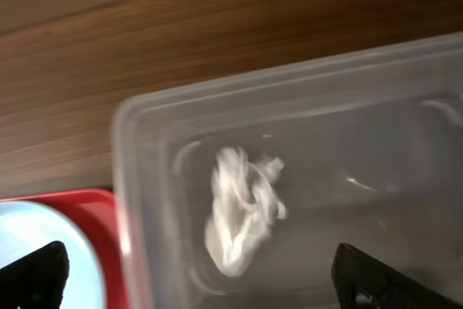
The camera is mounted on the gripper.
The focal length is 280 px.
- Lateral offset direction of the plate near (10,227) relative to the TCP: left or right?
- left
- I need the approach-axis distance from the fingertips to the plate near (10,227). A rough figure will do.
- 15 centimeters
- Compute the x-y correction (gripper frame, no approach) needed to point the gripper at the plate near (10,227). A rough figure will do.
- left: 19 centimeters, down: 11 centimeters
